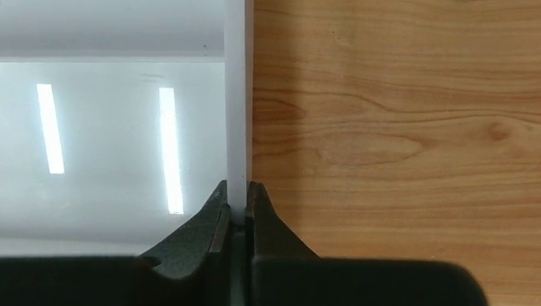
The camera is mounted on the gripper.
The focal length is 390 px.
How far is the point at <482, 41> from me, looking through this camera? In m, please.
Approximately 0.149 m.

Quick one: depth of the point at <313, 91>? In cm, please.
15.7 cm or so.

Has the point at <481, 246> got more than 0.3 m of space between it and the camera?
no

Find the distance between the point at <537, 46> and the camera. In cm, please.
15.0 cm from the camera.

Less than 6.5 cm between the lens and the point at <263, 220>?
no

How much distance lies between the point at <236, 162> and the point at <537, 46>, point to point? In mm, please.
They're about 125 mm apart.

